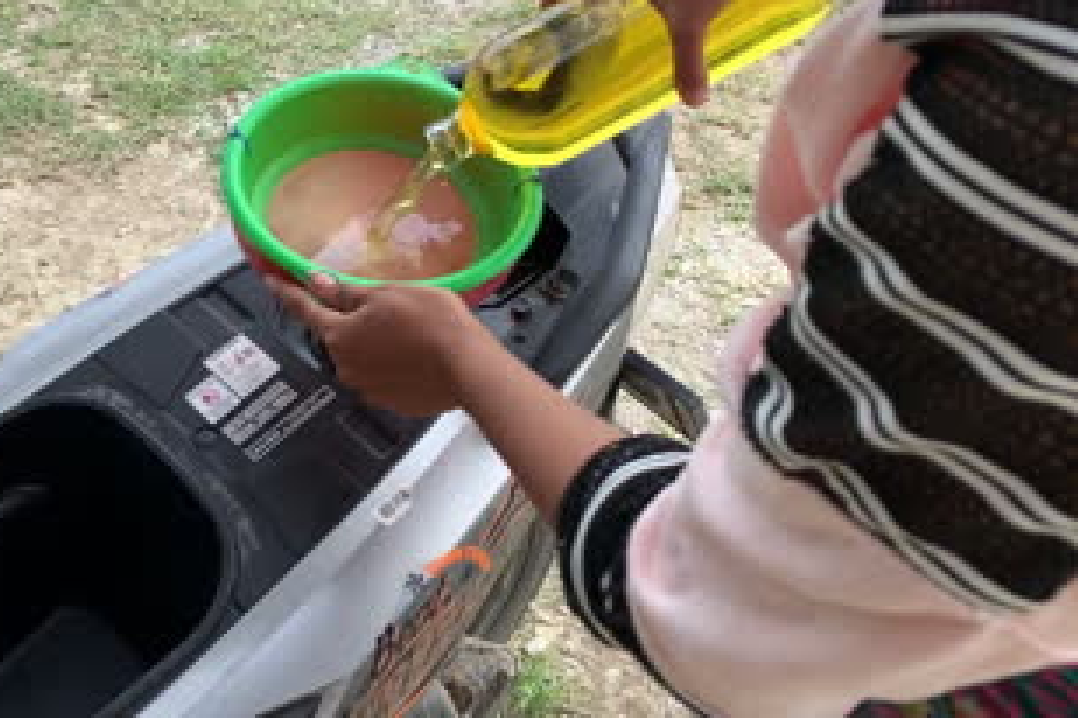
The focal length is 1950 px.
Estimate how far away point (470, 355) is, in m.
1.045
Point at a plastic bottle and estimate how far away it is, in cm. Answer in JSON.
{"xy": [614, 64], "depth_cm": 129.8}
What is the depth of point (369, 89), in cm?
131.7
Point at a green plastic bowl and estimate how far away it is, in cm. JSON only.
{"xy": [369, 127], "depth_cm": 133.4}
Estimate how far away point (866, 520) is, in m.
0.808
